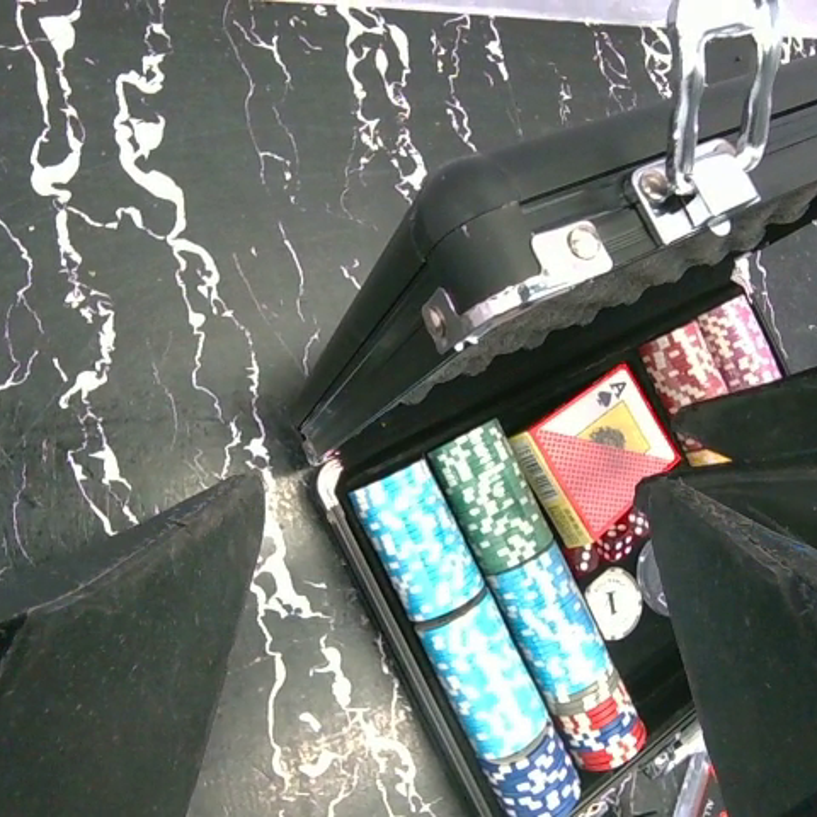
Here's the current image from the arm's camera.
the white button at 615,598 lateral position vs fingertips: 8.7 cm to the right
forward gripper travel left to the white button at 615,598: 7.9 cm
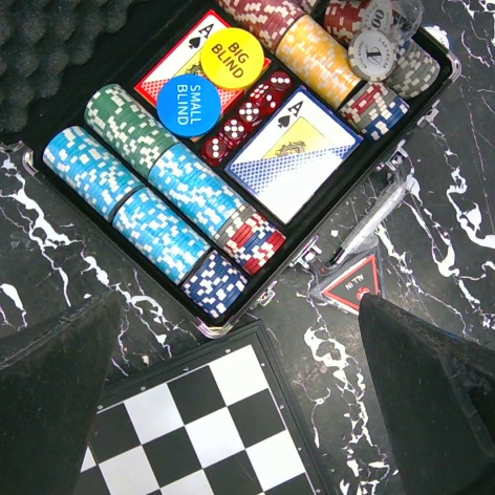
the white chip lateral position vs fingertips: 9.8 cm to the right
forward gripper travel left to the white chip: 23.1 cm
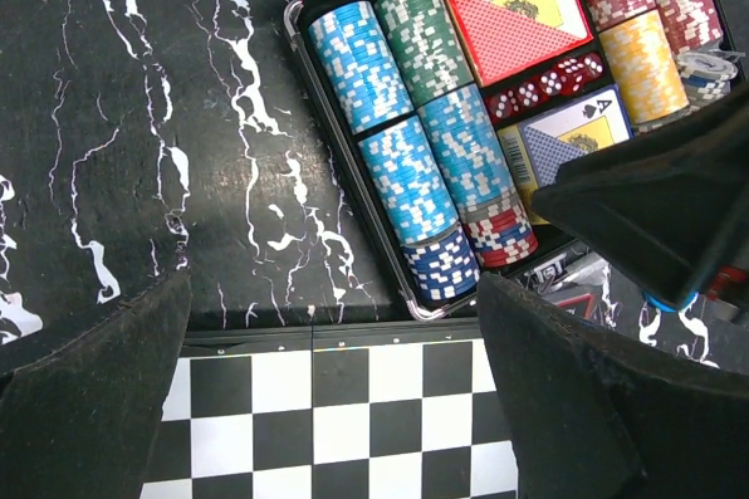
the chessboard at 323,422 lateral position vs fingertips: 0.8 cm to the left
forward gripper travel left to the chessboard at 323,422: 1.9 cm
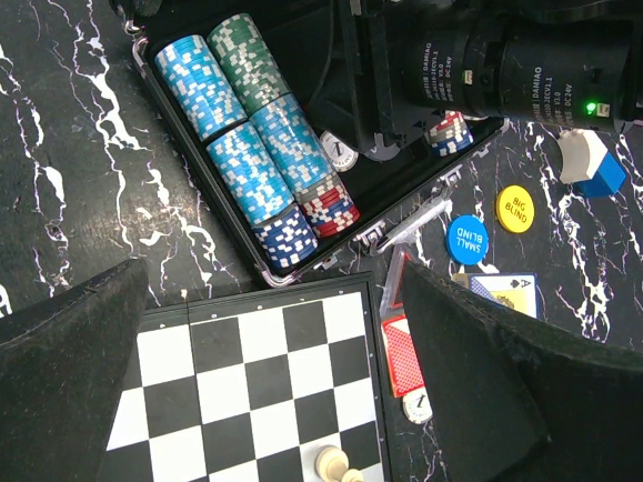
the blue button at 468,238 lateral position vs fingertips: 18.9 cm to the right
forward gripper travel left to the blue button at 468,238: 18.1 cm
